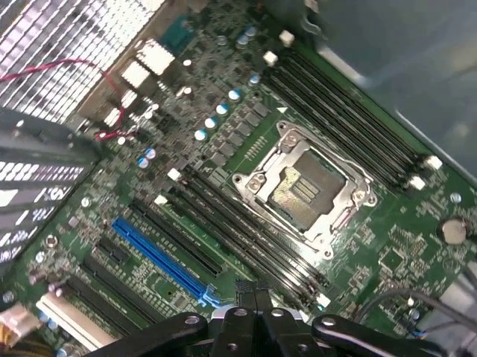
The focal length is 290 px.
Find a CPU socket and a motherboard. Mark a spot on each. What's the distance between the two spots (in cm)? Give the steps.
CPU socket: pixel (307, 190), depth ~ 23.7 cm
Motherboard: pixel (261, 170), depth ~ 23.5 cm
Difference in the image plane ~ 4.1 cm
Depth difference = 23.7 - 23.5 = 0.2 cm
Total distance = sqrt(difference in the image plane**2 + depth difference**2) = sqrt(4.1**2 + 0.2**2) = 4.1 cm
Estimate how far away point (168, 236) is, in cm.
22.8
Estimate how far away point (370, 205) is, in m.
0.238
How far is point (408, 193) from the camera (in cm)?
22.2
